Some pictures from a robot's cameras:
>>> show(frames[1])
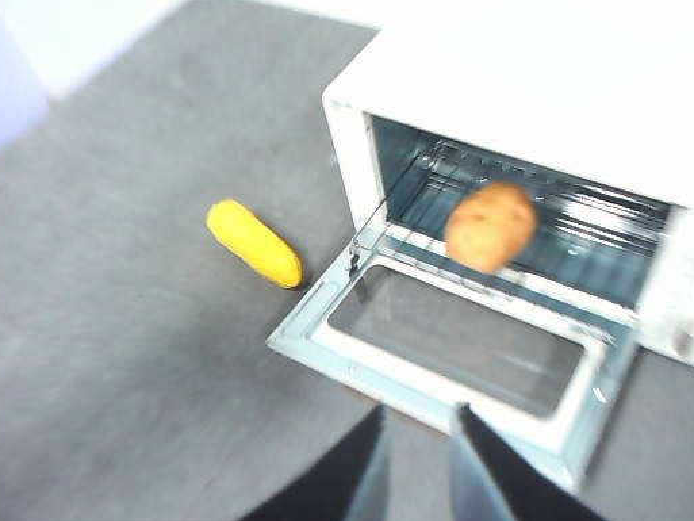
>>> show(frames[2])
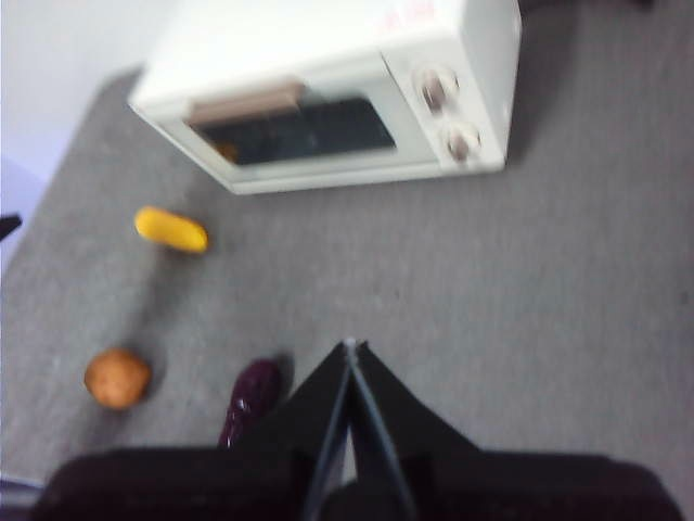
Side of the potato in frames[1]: right.
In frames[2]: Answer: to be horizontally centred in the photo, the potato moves right.
